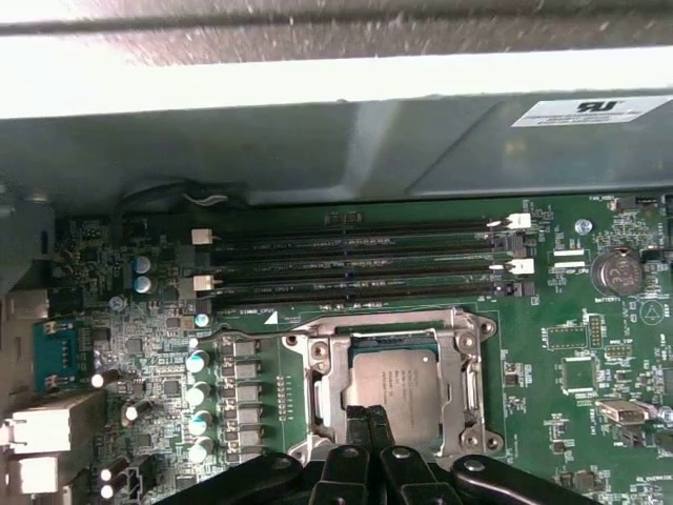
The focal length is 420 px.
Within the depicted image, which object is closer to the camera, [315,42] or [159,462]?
[315,42]

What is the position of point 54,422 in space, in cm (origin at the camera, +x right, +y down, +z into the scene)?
(-11.5, 6.7, 16.7)

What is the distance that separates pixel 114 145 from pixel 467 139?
9.9cm

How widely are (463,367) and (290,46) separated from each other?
0.18 metres

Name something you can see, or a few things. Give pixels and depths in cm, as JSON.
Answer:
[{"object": "small square silver-topped cpu", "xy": [398, 392], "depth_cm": 19.1}]

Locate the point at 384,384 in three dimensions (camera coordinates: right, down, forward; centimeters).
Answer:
(2.2, 5.8, 19.1)

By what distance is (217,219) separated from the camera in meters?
0.20

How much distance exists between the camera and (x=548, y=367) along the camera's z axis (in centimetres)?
20.2

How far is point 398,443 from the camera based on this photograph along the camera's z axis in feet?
0.62

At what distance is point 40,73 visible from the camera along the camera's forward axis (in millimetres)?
52

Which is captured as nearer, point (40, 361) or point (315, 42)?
point (315, 42)

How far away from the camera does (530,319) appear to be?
0.20m

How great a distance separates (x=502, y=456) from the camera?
0.20m

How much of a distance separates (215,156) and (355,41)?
0.09 m

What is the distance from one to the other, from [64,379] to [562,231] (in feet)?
0.82

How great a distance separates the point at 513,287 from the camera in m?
0.19

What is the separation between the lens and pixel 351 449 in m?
0.11
